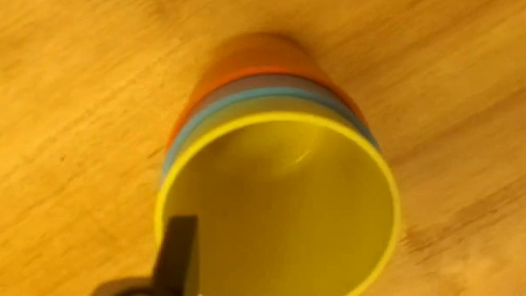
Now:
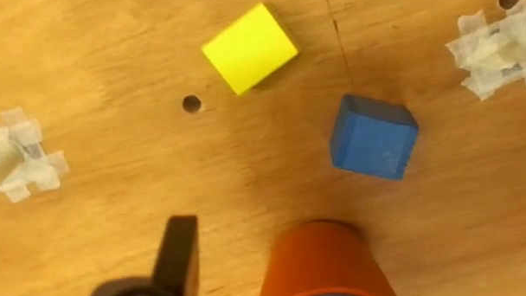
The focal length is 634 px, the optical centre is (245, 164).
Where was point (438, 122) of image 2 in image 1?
out of view
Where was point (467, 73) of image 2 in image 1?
out of view
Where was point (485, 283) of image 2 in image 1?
[453, 65]
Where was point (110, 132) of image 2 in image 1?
out of view
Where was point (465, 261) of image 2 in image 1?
[423, 44]
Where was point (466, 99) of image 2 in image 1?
out of view
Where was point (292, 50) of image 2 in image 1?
out of view
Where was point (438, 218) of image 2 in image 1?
out of view
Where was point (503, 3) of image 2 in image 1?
out of view
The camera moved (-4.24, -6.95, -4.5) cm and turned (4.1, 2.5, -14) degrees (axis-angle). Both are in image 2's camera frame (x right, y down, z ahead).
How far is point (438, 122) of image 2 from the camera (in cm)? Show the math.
Match in image 1: out of view, so can't triangulate
Depth ≈ 32.5 cm
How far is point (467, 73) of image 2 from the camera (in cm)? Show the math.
Match in image 1: out of view, so can't triangulate
Depth ≈ 31.5 cm
